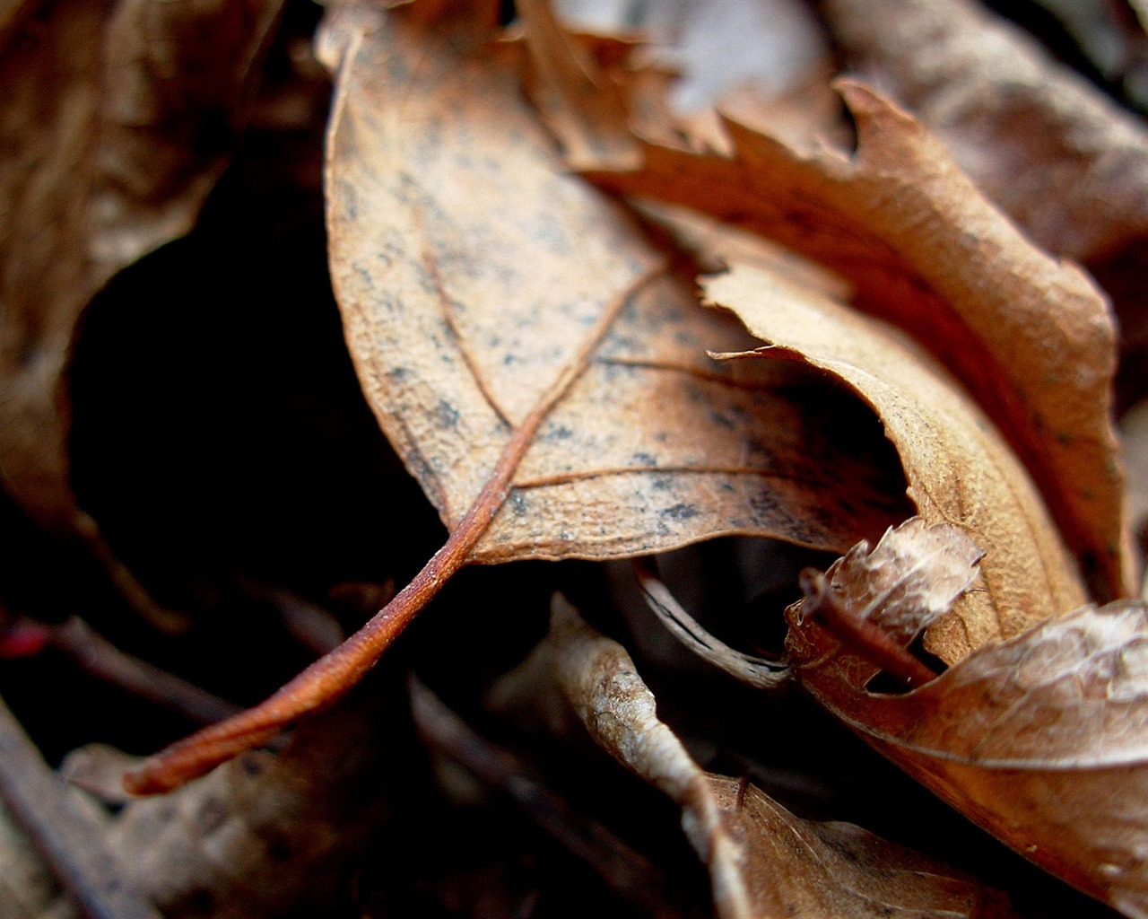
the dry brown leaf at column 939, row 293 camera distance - 6.7cm
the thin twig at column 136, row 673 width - 0.2cm
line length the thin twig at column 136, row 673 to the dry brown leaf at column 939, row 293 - 5.3cm
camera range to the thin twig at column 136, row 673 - 6.9cm
